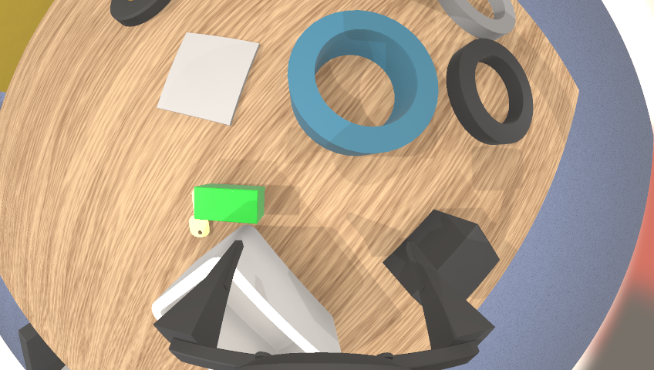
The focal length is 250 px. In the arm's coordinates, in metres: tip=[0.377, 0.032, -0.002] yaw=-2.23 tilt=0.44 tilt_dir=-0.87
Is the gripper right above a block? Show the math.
Block: at (229, 203)
Going straight down, the gripper lands at: (314, 213)
Gap right in the image ~ -0.063 m
Gap up in the image ~ 0.014 m
Image right, in the arm's axes = (cos(yaw), sin(yaw)) = (cos(-2.23), sin(-2.23)) = (-0.612, -0.790)
Image up, in the arm's axes = (-sin(yaw), cos(yaw)) = (0.790, -0.612)
Move = gap right * image right + gap up * image up = -0.063 * (-0.612, -0.790) + 0.014 * (0.790, -0.612) = (0.050, 0.041) m
New position = tip + move = (0.377, 0.032) + (0.050, 0.041) = (0.427, 0.073) m
Distance to move = sqrt(0.050**2 + 0.041**2) = 0.065 m
Lined up (within 0.02 m)? 0.065 >= 0.02, so no
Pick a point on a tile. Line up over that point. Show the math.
Tile: at (208, 77)
Going straight down, the gripper lands at: (314, 213)
Gap right in the image ~ -0.096 m
Gap up in the image ~ 0.121 m
Image right, in the arm's axes = (cos(yaw), sin(yaw)) = (cos(-2.23), sin(-2.23)) = (-0.612, -0.790)
Image up, in the arm's axes = (-sin(yaw), cos(yaw)) = (0.790, -0.612)
Move = gap right * image right + gap up * image up = -0.096 * (-0.612, -0.790) + 0.121 * (0.790, -0.612) = (0.154, 0.002) m
New position = tip + move = (0.377, 0.032) + (0.154, 0.002) = (0.531, 0.034) m
Distance to move = sqrt(0.154**2 + 0.002**2) = 0.154 m
Already lined up (within 0.02 m)? 0.154 >= 0.02, so no
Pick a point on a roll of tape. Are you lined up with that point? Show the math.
Roll of tape: at (382, 51)
Going straight down, the gripper lands at: (314, 213)
Gap right in the image ~ 0.054 m
Gap up in the image ~ 0.138 m
Image right, in the arm's axes = (cos(yaw), sin(yaw)) = (cos(-2.23), sin(-2.23)) = (-0.612, -0.790)
Image up, in the arm's axes = (-sin(yaw), cos(yaw)) = (0.790, -0.612)
Move = gap right * image right + gap up * image up = 0.054 * (-0.612, -0.790) + 0.138 * (0.790, -0.612) = (0.076, -0.127) m
New position = tip + move = (0.377, 0.032) + (0.076, -0.127) = (0.453, -0.095) m
Distance to move = sqrt(0.076**2 + (-0.127)**2) = 0.148 m
Lined up (within 0.02 m)? 0.148 >= 0.02, so no
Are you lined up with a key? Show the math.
Key: at (198, 224)
Going straight down, the gripper lands at: (314, 213)
Gap right in the image ~ -0.104 m
Gap up in the image ~ -0.011 m
Image right, in the arm's axes = (cos(yaw), sin(yaw)) = (cos(-2.23), sin(-2.23)) = (-0.612, -0.790)
Image up, in the arm's axes = (-sin(yaw), cos(yaw)) = (0.790, -0.612)
Move = gap right * image right + gap up * image up = -0.104 * (-0.612, -0.790) + (-0.011) * (0.790, -0.612) = (0.055, 0.089) m
New position = tip + move = (0.377, 0.032) + (0.055, 0.089) = (0.432, 0.121) m
Distance to move = sqrt(0.055**2 + 0.089**2) = 0.105 m
Lined up (within 0.02 m)? 0.105 >= 0.02, so no
